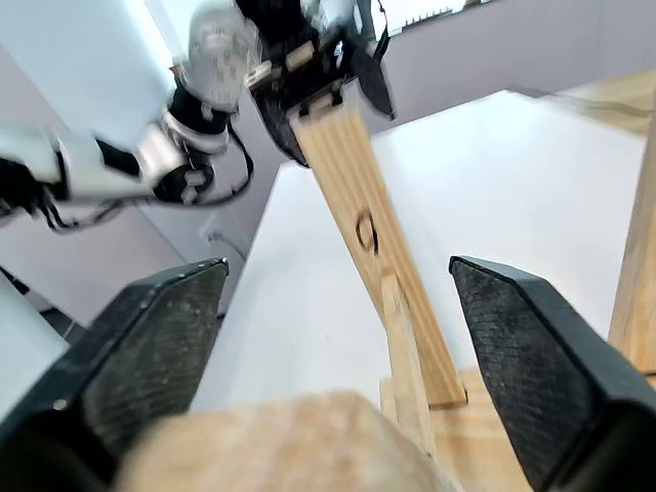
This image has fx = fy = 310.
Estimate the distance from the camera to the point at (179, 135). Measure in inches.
13.2 in
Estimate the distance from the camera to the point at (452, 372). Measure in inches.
8.8 in
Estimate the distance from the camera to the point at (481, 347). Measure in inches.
3.4 in
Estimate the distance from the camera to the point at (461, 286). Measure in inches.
3.9 in
